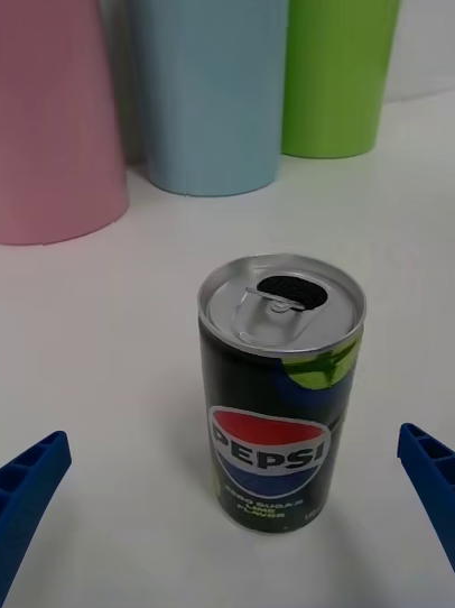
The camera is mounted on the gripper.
What distance is there between the table at x=418, y=259 and the aluminum can at x=281, y=387? Use a full sentence.
The aluminum can at x=281, y=387 lies at a distance from the table at x=418, y=259 of about 10.3 inches.
Estimate depth: the aluminum can at x=281, y=387. Use a full sentence.
Measured from the camera, the aluminum can at x=281, y=387 is 4.9 inches away.
Need depth of the surface at x=381, y=601 from the camera. Use a full sentence.
Looking through the camera, the surface at x=381, y=601 is about 6.1 inches away.
Kindly provide the distance between the surface at x=223, y=25 and the surface at x=28, y=49. Use a full sentence.
The Euclidean distance from the surface at x=223, y=25 to the surface at x=28, y=49 measures 6.1 inches.
Which of these two is further from the camera: the surface at x=420, y=82, the table at x=418, y=259? Use a full sentence.
Of the surface at x=420, y=82 and the table at x=418, y=259, the one farther from the camera is the surface at x=420, y=82.
